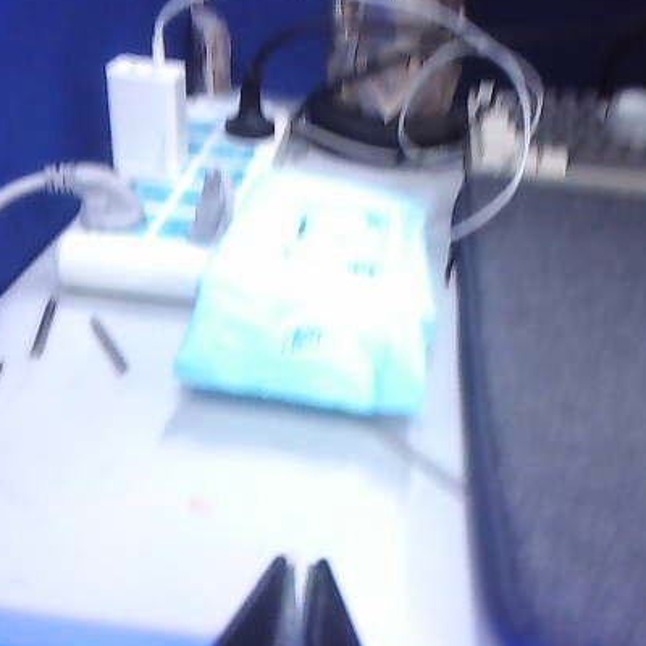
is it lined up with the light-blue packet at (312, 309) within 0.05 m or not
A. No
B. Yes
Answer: A
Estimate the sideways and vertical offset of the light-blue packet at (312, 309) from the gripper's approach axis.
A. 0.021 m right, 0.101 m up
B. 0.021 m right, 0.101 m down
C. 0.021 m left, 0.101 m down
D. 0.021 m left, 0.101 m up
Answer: C
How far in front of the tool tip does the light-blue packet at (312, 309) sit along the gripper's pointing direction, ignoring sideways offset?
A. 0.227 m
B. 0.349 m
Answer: A
